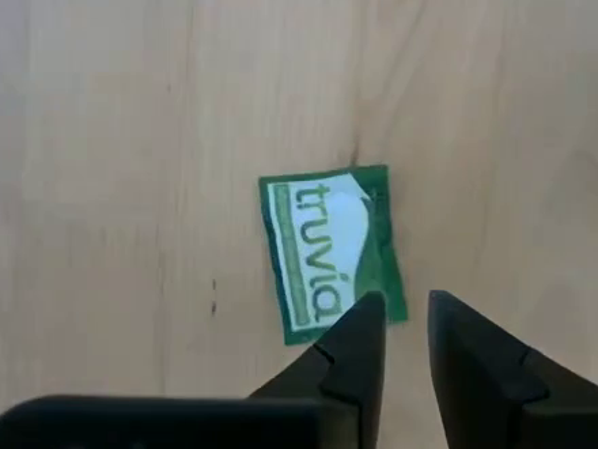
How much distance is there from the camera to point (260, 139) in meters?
0.137

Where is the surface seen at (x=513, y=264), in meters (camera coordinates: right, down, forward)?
(0.068, 0.013, 0.132)

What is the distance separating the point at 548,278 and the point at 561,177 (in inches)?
1.28

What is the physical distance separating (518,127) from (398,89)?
0.040m

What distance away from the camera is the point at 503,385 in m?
0.058

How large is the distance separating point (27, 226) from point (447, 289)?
5.10 inches

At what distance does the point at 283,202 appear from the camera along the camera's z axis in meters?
0.136

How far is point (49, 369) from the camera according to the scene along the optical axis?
14.2 centimetres

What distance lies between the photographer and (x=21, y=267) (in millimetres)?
142

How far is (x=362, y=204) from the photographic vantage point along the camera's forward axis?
0.437 feet

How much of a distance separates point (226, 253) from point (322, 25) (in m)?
0.076

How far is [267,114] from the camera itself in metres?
0.137

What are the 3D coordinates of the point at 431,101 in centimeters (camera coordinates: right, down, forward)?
(4.1, -3.8, 13.3)

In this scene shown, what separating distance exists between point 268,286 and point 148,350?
4.2 centimetres

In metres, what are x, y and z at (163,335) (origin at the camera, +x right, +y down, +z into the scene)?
(-0.041, 0.034, 0.140)

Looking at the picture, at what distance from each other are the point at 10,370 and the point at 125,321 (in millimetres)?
38

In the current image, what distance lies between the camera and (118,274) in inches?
5.52

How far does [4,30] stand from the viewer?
0.141 metres
